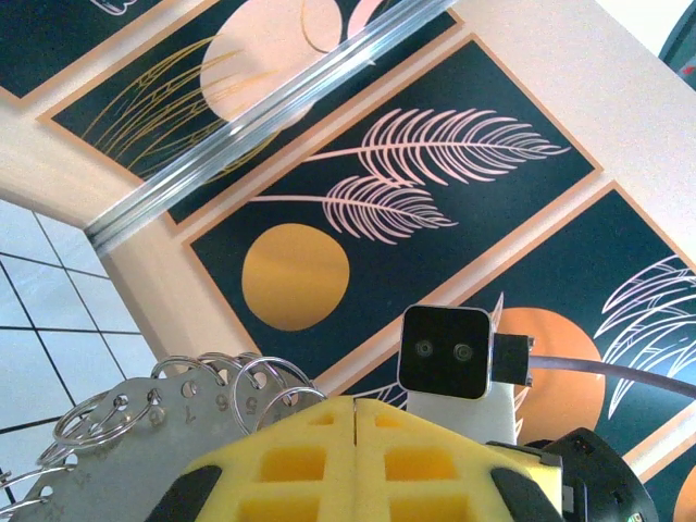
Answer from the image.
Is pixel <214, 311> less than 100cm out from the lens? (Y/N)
Y.
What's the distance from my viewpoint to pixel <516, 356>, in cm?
About 19.5cm.
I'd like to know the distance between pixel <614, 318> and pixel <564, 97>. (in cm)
About 36.9cm.
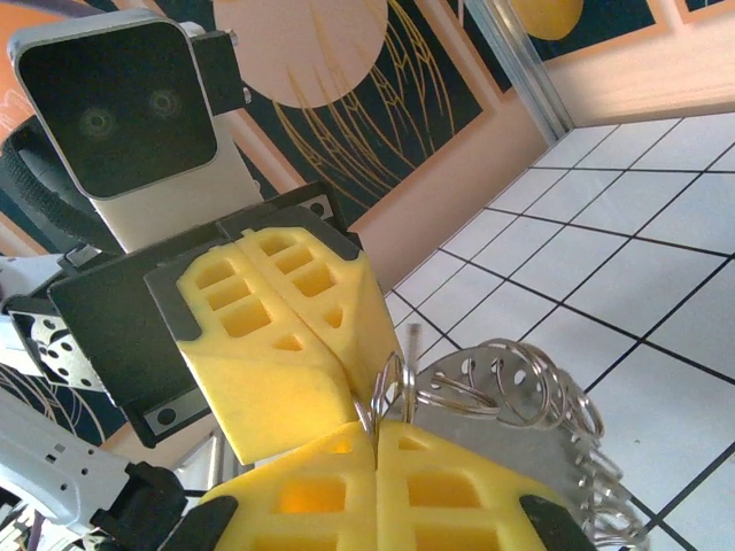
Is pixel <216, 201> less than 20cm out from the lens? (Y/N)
Y.
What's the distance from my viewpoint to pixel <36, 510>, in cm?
About 38.1cm.
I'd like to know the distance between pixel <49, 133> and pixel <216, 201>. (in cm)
About 5.0cm.
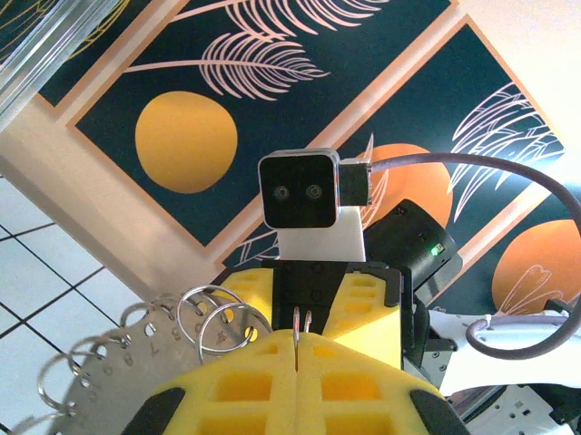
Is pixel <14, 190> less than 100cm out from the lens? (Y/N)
Y.
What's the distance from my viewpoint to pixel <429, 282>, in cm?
About 26.7cm.
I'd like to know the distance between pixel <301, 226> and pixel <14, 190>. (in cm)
About 54.2cm.
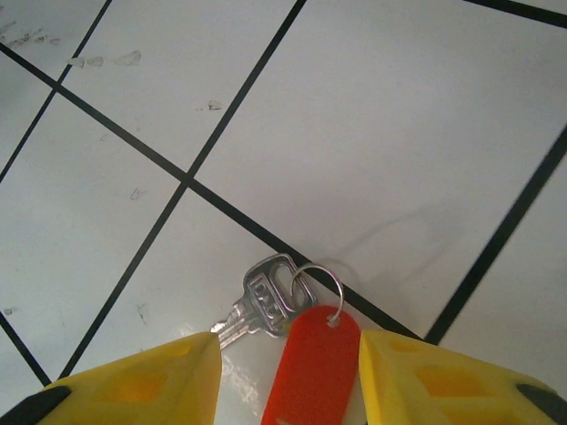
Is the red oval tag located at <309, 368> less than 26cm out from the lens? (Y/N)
Y.
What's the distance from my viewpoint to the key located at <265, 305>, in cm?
About 11.7cm.
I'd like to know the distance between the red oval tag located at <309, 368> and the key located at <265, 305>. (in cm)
About 2.4cm.
